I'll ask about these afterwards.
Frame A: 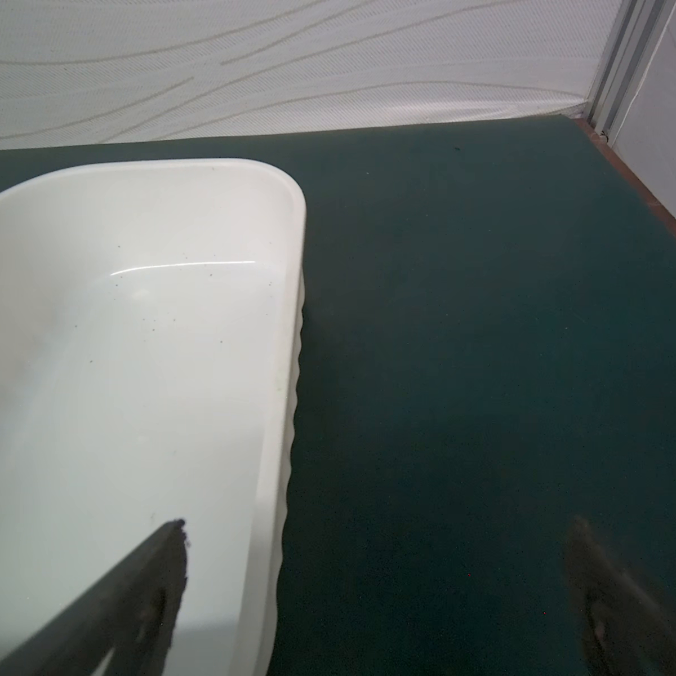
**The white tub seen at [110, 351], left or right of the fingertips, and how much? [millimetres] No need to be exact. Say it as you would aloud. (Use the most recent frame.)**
left: one hundred forty-four millimetres

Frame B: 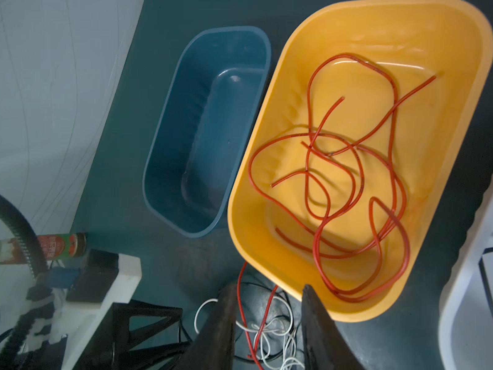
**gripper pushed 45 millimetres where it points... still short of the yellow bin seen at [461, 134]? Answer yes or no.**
yes

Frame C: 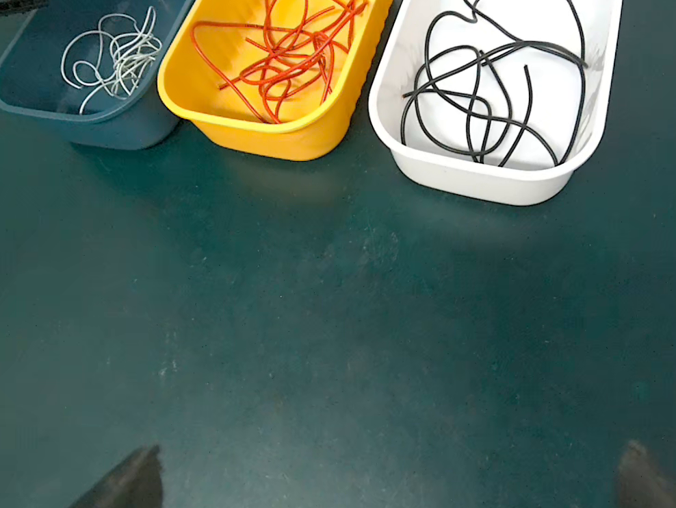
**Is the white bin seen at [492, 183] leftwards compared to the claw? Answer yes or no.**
no

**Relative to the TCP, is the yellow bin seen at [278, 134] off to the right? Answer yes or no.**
no

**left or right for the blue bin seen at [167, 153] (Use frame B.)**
left

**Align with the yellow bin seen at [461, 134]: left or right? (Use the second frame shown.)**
right

